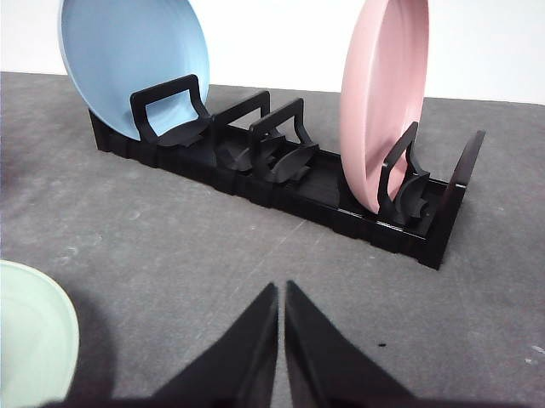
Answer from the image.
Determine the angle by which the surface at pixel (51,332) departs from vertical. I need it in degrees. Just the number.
55
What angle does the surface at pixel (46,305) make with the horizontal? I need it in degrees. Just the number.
54
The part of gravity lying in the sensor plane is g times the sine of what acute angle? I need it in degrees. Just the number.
56
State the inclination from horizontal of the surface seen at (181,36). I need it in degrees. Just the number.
80
